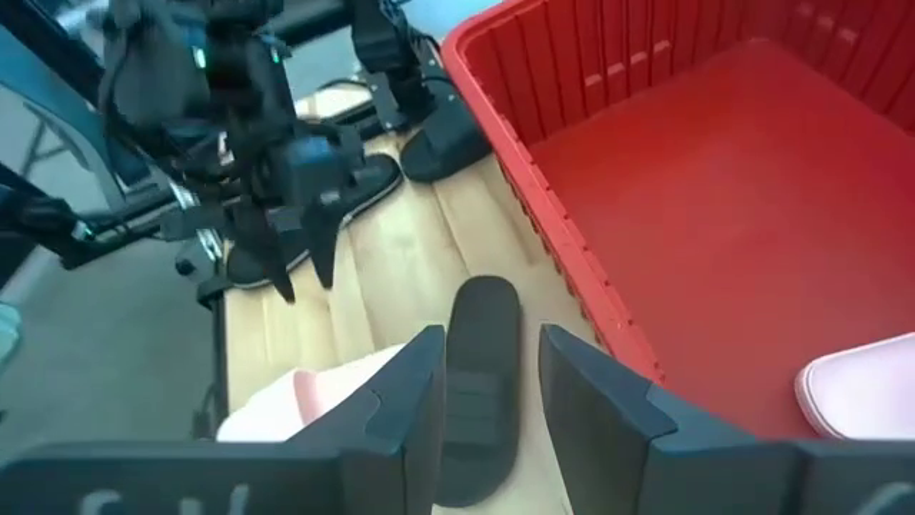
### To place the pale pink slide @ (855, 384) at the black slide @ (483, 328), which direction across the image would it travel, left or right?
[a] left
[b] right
[a] left

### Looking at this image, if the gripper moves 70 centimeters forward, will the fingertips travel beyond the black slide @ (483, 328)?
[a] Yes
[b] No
[a] Yes

